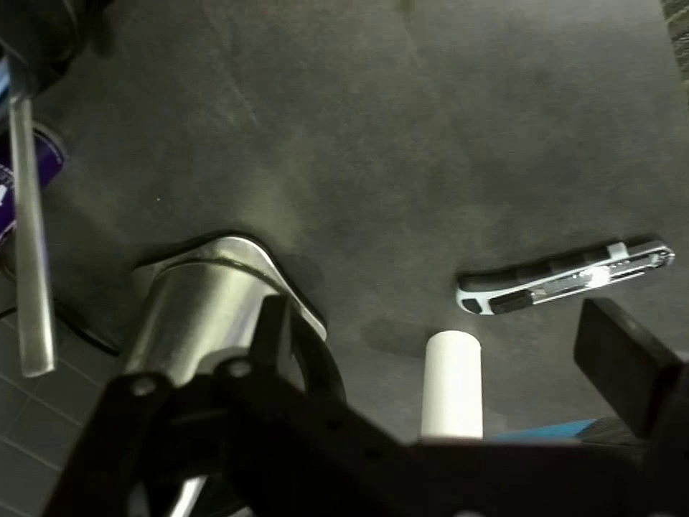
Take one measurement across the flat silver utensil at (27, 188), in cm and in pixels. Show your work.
Physical size ≈ 12.1 cm
Opposite edges: (21, 83), (39, 375)
Size in pixels = √((39 − 21)² + (375 − 83)²) = 293 px
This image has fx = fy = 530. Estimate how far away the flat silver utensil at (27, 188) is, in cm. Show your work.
Distance from the camera = focal length × physical size / size in pixels = 530 × 12.1 / 293 = 21.9 cm
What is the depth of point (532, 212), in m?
0.404
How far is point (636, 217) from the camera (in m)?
0.394
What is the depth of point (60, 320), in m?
0.587
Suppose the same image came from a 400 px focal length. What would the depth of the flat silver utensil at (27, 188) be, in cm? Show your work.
Distance from the camera = focal length × physical size / size in pixels = 400 × 12.1 / 293 = 16.5 cm
